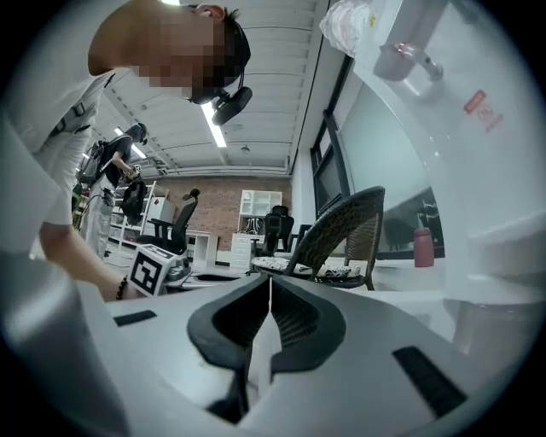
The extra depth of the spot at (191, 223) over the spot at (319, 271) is 2.92 m.
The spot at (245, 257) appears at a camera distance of 2.38 m.
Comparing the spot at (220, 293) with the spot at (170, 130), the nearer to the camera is the spot at (220, 293).
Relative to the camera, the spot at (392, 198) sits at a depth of 0.74 m.
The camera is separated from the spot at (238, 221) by 3.06 m.
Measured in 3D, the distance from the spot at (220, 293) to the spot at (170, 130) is 3.81 m.
